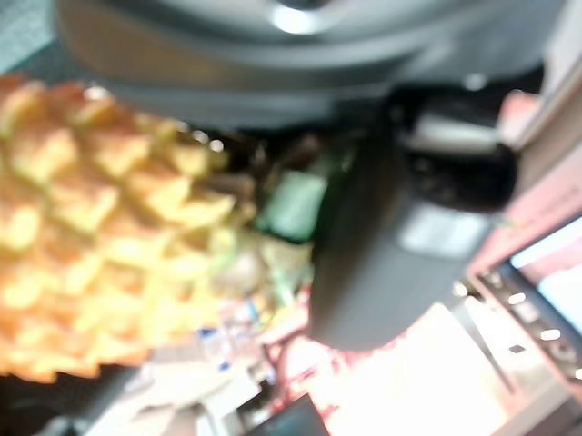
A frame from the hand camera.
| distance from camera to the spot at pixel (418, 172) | 0.05 m |
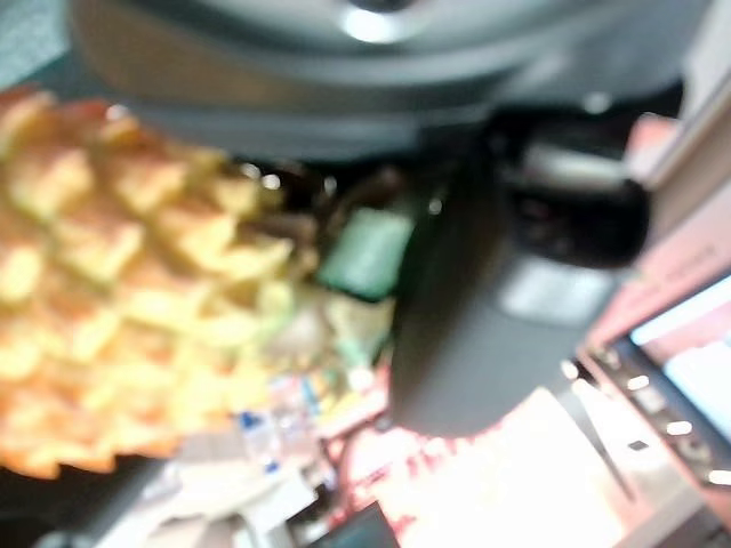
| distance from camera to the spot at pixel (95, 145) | 0.08 m |
